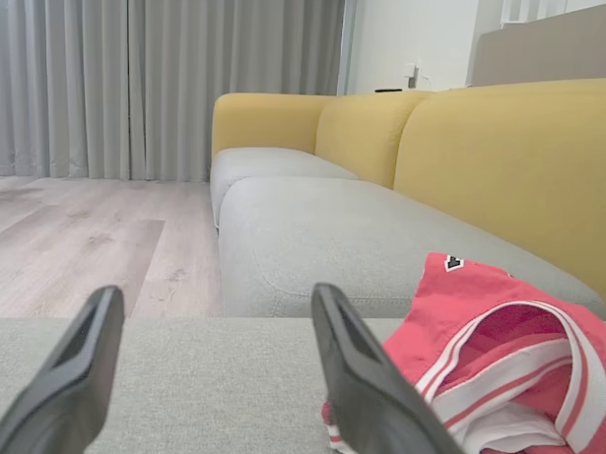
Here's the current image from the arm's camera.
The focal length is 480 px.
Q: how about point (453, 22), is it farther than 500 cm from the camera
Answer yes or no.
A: no
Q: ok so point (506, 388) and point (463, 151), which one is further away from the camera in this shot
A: point (463, 151)
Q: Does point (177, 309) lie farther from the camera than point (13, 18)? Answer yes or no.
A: no
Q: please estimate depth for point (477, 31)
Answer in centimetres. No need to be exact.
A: ~197 cm
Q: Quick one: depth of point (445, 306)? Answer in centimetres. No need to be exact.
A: ~35 cm
